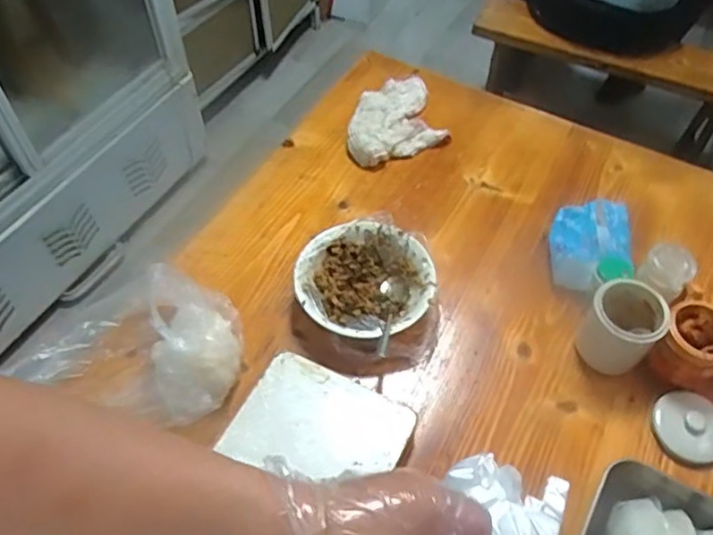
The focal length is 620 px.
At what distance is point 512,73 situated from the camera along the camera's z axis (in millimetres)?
1975

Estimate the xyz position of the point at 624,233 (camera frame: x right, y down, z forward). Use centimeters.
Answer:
(36.8, -4.7, 82.9)

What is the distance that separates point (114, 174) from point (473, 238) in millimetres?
951

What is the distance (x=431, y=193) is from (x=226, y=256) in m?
0.313

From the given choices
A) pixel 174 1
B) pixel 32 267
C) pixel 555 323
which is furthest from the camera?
pixel 174 1

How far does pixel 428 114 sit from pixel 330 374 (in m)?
0.509

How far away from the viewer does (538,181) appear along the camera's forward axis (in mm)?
945

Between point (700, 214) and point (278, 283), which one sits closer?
point (278, 283)

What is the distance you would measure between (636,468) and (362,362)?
0.329 meters

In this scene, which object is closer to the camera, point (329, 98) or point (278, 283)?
point (278, 283)

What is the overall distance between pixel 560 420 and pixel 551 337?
114 millimetres

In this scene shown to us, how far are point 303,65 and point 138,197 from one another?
0.935m

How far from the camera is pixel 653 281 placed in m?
0.726

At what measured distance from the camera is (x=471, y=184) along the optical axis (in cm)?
93.8

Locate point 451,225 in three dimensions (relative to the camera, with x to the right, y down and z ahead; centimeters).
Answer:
(13.8, -6.0, 89.7)

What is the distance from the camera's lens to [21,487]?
0.325 metres

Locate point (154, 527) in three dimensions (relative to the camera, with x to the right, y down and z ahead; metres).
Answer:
(-0.104, 0.134, 0.330)

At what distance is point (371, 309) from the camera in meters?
0.757

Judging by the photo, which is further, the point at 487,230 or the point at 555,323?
the point at 487,230

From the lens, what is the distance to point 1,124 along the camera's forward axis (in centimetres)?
126.8

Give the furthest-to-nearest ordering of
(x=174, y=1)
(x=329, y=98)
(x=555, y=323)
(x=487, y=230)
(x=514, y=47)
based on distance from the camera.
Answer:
(x=514, y=47) → (x=174, y=1) → (x=329, y=98) → (x=487, y=230) → (x=555, y=323)

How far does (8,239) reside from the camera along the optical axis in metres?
1.314

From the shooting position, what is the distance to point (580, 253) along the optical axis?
0.797 m
